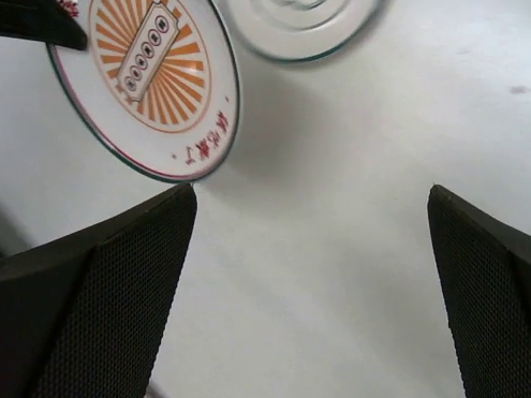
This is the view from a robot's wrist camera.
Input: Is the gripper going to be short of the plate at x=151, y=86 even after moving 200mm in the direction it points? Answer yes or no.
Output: No
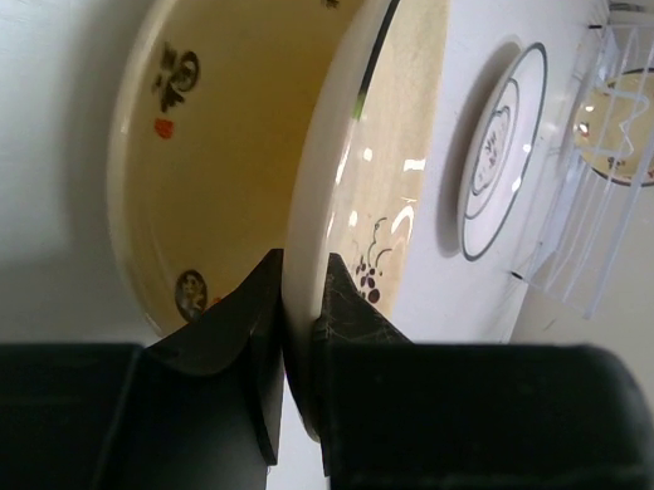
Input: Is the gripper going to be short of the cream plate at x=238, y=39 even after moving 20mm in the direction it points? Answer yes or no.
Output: Yes
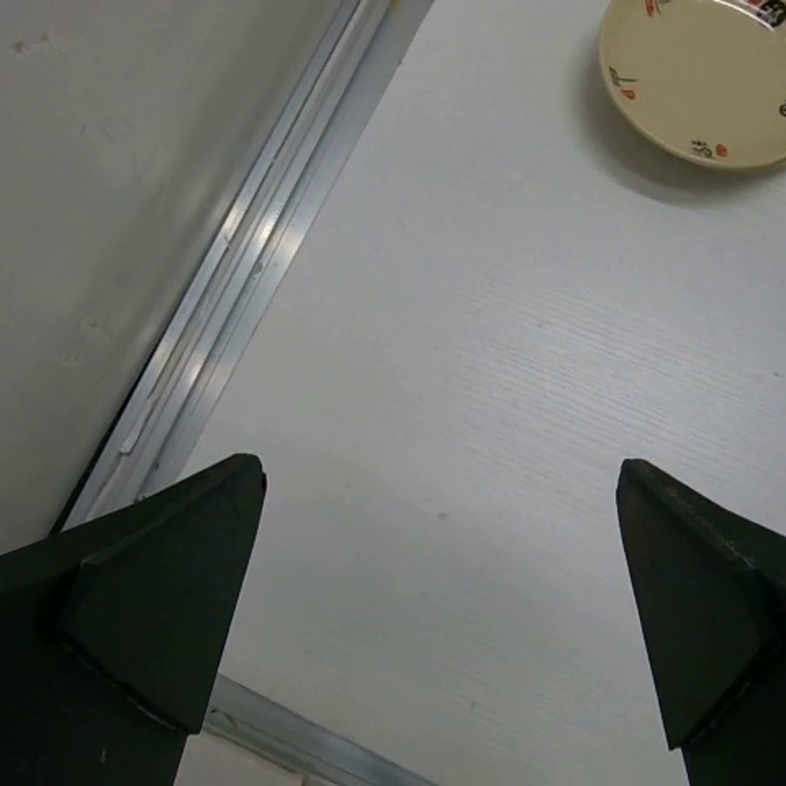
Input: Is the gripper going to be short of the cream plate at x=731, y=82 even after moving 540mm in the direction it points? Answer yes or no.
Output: No
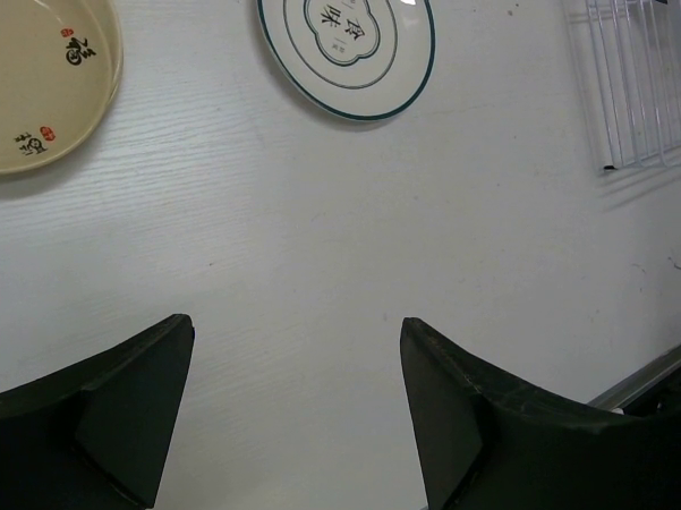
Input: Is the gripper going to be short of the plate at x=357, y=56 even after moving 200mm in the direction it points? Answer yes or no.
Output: Yes
